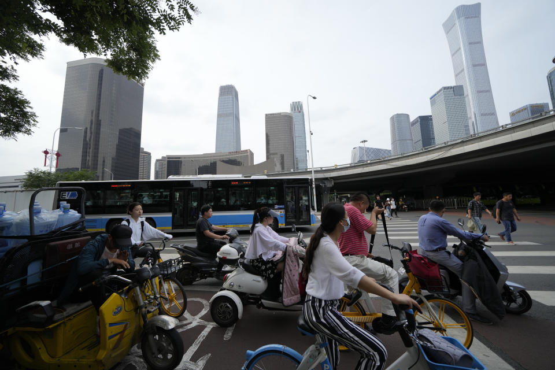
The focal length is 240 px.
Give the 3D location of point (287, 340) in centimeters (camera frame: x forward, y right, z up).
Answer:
(316, 13, -204)

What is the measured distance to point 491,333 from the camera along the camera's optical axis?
10.3 ft

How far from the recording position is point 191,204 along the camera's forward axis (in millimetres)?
12375

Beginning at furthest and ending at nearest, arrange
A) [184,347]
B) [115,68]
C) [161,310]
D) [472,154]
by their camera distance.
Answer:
[472,154], [115,68], [161,310], [184,347]

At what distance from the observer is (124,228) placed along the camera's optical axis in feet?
9.16

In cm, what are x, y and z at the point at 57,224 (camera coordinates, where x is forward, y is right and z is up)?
(356, -326, -58)

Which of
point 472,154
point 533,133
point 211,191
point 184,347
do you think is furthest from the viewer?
point 472,154

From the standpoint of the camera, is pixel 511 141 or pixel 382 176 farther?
pixel 382 176

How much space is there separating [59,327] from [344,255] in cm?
329

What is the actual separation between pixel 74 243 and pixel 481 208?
430 inches

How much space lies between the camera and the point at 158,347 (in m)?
2.60

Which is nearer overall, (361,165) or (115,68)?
(115,68)

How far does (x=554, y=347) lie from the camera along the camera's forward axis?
2812mm

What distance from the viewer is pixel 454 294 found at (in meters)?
3.55

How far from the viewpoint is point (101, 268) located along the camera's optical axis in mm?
2633

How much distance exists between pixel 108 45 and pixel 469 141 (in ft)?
84.2

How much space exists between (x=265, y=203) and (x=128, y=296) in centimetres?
994

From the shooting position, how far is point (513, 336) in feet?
10.0

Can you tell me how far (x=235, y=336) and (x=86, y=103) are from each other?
253ft

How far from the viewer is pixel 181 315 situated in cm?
392

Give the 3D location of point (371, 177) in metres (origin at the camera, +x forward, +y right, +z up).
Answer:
(33.16, 12.94, 1.00)

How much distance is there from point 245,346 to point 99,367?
1530mm

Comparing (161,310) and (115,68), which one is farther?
(115,68)
